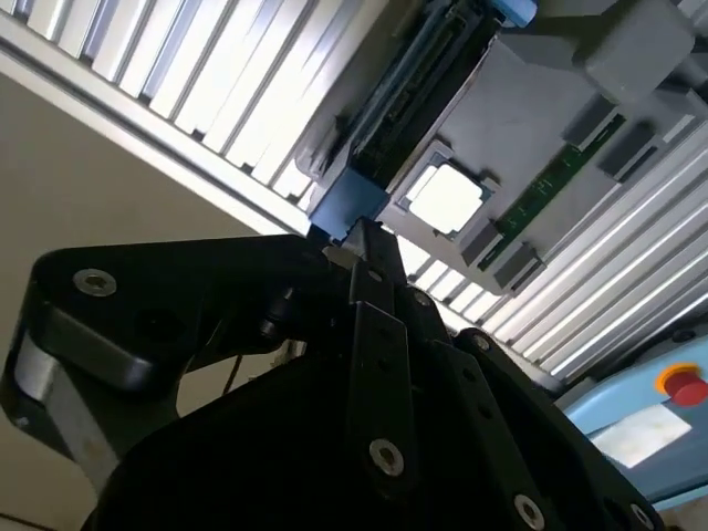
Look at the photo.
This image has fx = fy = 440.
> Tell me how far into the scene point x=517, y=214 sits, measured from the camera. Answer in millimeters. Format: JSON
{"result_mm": 319}
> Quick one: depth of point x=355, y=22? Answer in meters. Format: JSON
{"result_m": 0.274}
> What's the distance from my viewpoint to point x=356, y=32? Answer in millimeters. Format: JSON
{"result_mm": 277}
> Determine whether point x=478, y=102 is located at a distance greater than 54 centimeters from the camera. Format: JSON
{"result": false}
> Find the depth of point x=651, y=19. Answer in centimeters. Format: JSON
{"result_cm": 14.6}
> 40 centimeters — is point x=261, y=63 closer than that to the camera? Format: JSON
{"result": true}
